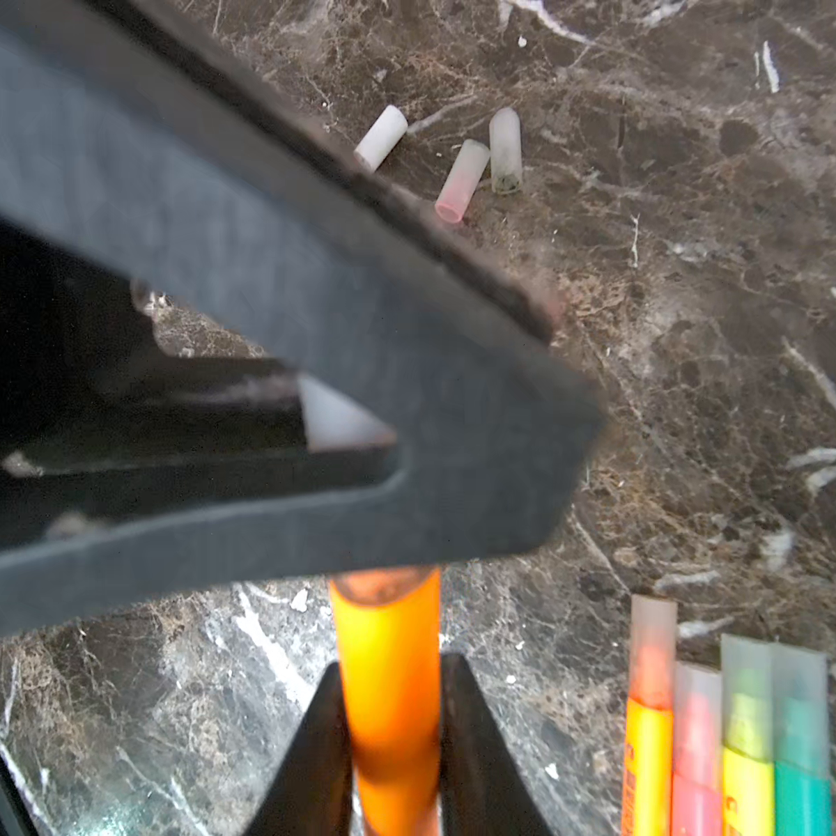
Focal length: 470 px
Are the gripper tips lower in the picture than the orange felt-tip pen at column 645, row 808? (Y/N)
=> N.
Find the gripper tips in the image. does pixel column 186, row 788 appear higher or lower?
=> Lower.
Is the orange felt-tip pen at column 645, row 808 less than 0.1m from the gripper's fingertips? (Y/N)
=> N.
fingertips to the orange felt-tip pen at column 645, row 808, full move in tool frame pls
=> Right by 0.089m, then down by 0.103m, then forward by 0.029m.
